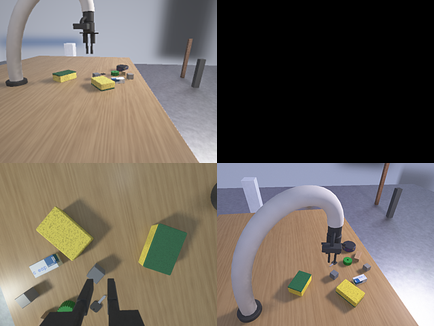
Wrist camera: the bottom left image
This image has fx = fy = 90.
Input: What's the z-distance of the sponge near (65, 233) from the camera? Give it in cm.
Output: The depth is 21.8 centimeters.
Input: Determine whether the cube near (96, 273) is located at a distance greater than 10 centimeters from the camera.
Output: yes
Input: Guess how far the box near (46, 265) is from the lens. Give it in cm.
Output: The box near (46, 265) sits about 23.5 centimeters away.
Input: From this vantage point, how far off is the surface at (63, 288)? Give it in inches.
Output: Close to 10.5 inches.
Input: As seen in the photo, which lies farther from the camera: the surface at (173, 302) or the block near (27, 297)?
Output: Farther: the surface at (173, 302)
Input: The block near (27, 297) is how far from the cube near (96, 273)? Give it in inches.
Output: Roughly 7.2 inches.
